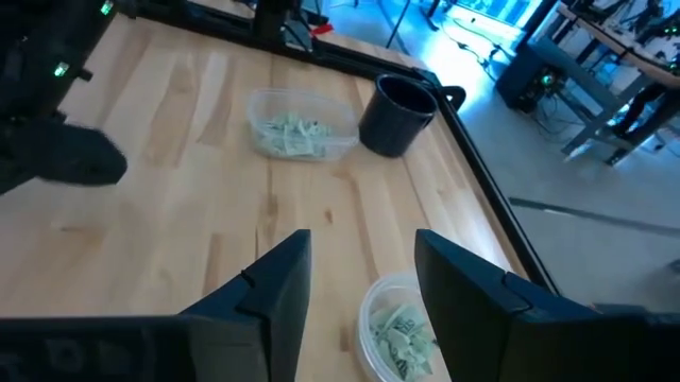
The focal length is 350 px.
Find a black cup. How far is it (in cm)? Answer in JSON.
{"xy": [400, 111], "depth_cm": 47.1}
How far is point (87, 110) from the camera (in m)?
0.386
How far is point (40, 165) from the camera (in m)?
0.219
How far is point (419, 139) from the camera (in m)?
0.602
